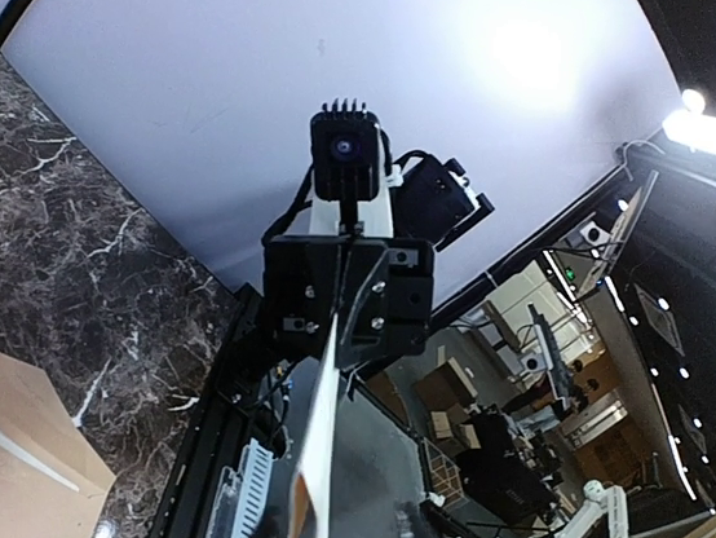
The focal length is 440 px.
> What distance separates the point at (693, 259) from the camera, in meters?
3.486
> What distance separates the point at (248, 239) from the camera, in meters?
0.786
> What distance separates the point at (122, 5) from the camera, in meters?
0.607
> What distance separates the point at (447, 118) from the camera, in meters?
0.713
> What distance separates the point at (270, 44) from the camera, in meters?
0.657
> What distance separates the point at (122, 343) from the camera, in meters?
0.456
